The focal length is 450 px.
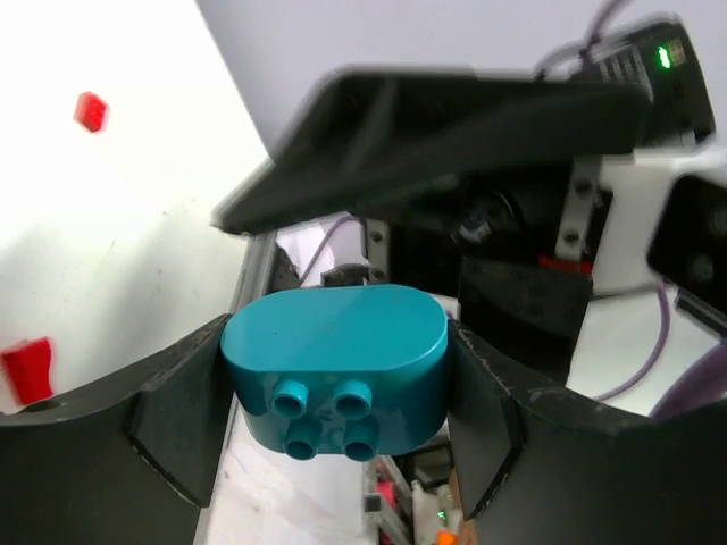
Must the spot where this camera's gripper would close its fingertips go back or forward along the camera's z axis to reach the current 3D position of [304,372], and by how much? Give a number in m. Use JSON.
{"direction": "back", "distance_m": 0.040}

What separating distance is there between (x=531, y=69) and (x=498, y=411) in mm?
663

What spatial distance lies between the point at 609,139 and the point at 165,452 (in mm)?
140

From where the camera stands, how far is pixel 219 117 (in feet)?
1.751

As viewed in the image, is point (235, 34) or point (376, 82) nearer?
point (376, 82)

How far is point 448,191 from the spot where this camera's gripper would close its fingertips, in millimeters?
69

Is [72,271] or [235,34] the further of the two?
[235,34]

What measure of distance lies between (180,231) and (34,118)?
0.499 ft

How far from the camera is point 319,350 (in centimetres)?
11.5

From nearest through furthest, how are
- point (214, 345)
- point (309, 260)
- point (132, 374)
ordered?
point (132, 374)
point (214, 345)
point (309, 260)

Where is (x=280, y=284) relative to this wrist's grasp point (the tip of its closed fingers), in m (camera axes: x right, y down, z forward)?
(-0.095, -0.007, 0.450)

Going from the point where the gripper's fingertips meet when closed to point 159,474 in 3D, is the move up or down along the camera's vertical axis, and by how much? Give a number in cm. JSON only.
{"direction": "down", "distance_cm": 2.3}

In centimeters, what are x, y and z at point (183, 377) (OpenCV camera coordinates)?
(-3.9, 2.3, 10.0)

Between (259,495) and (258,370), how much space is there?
0.413m

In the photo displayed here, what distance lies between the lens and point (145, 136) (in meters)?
0.389

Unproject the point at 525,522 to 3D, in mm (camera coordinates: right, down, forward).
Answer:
(29, 42, 75)

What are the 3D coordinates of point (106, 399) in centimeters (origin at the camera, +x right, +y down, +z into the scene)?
(-4.5, 2.2, 7.9)

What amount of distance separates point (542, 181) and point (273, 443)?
0.132 meters

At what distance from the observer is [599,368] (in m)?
0.919

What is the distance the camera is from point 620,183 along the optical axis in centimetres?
16.4

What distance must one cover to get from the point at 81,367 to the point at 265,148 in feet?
1.643

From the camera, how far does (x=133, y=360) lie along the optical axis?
327 millimetres

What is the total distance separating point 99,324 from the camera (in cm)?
30.3

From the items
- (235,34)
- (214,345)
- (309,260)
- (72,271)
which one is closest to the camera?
(214,345)

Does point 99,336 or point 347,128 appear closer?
point 347,128

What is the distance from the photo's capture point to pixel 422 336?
0.117 meters

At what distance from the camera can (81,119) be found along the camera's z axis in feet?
1.035
